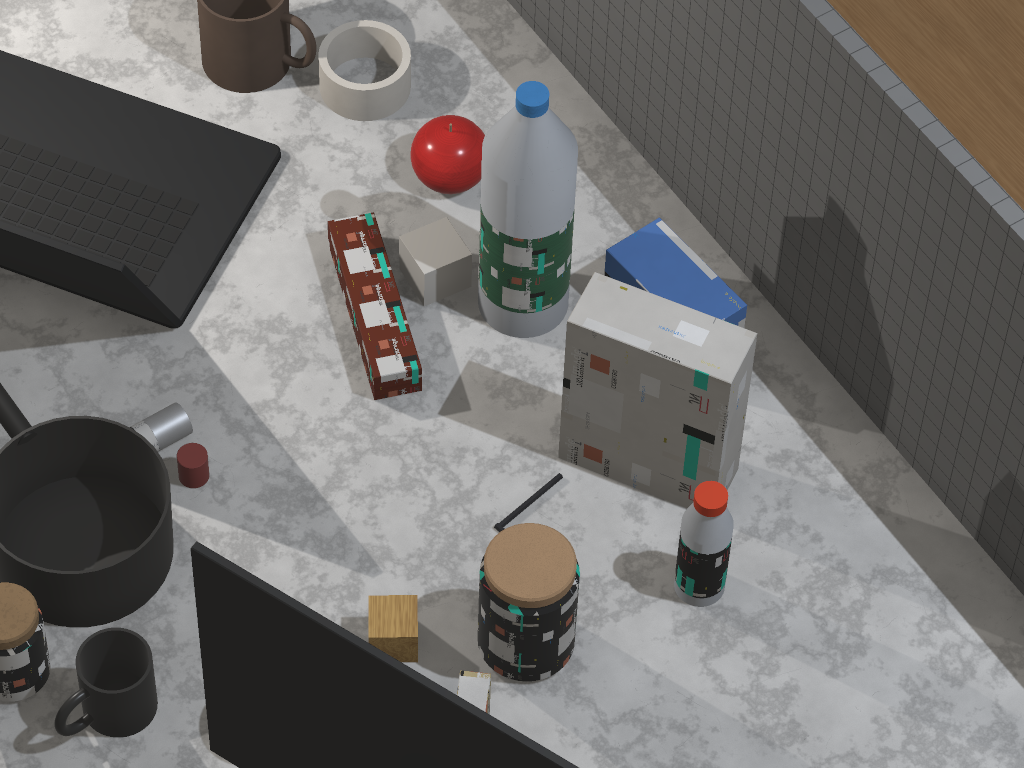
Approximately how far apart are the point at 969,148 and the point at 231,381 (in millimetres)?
1339

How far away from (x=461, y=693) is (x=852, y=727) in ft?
1.174

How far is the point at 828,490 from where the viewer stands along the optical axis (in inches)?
124.68

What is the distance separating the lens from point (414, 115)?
341.7 cm

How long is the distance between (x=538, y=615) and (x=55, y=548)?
47.3 centimetres

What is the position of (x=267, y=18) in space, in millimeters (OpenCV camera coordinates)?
(-242, -361, 3349)

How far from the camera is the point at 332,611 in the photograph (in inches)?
121.15

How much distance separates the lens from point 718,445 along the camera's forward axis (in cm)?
305.0

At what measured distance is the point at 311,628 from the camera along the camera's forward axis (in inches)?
102.10

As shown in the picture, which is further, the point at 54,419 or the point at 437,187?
the point at 437,187

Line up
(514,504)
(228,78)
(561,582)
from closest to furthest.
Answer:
1. (561,582)
2. (514,504)
3. (228,78)

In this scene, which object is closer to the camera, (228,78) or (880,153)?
(880,153)

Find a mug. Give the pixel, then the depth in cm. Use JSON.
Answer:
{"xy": [249, 43], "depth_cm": 336.8}

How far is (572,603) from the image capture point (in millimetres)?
2965

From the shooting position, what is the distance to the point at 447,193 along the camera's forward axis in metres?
3.339

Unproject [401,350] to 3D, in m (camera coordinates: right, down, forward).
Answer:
(-0.104, -0.032, 3.201)

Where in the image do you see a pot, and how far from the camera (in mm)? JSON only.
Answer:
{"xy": [82, 516], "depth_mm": 3125}

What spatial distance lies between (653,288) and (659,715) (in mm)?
423

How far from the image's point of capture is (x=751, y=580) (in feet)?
10.195
